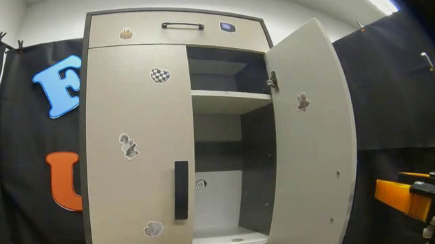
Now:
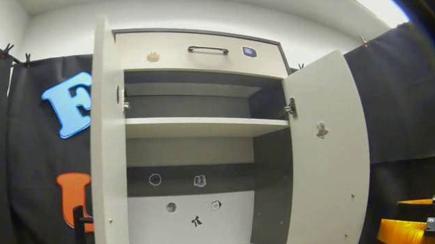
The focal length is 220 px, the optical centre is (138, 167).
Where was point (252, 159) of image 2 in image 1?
[239, 137]
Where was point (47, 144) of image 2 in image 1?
[38, 125]
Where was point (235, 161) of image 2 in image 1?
[221, 139]
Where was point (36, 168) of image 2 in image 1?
[27, 147]
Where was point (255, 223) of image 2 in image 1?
[243, 205]
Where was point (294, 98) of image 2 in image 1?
[275, 71]
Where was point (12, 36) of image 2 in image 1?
[6, 25]
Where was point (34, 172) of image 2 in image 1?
[25, 152]
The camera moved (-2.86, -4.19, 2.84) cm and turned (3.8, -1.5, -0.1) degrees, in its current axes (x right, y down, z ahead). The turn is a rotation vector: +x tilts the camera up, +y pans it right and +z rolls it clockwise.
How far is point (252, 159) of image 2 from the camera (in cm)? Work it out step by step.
Same point in image 1: (239, 137)
Lens distortion: too large to triangulate
Estimated depth ≈ 70.8 cm
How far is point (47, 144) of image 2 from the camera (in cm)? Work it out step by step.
Same point in image 1: (38, 125)
Lens distortion: too large to triangulate
Estimated depth ≈ 93.5 cm
